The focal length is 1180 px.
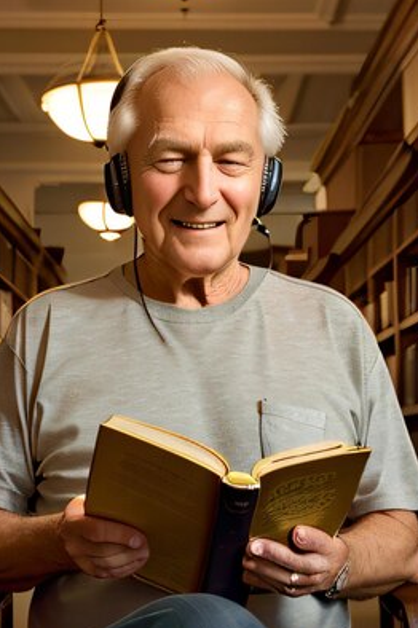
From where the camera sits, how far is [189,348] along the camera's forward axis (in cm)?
177

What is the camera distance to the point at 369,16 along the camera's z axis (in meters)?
7.42

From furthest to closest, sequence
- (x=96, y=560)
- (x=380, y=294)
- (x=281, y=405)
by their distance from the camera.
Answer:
(x=380, y=294)
(x=281, y=405)
(x=96, y=560)

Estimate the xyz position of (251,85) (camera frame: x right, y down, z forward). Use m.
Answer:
(0.07, -0.36, 1.87)

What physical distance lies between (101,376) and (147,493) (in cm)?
45

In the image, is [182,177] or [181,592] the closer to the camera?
[181,592]

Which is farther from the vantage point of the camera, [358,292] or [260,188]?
[358,292]

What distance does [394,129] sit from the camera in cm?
804

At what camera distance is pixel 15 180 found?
37.5 ft

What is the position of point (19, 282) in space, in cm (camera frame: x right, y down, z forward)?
(-142, -23, 886)

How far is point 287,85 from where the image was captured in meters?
9.46

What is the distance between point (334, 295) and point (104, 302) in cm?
36

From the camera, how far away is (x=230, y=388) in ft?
5.66

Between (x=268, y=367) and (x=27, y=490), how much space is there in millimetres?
411

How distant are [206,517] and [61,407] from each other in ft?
1.54

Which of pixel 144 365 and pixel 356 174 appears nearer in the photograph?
pixel 144 365

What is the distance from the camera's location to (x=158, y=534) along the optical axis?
1.38 metres

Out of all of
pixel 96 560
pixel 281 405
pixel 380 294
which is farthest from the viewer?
pixel 380 294

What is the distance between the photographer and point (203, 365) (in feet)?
5.73

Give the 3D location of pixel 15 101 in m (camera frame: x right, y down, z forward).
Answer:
(-1.64, -1.80, 10.02)

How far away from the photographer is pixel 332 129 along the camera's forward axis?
28.4 ft

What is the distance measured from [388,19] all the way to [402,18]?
21 cm

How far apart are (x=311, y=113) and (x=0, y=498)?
29.8ft
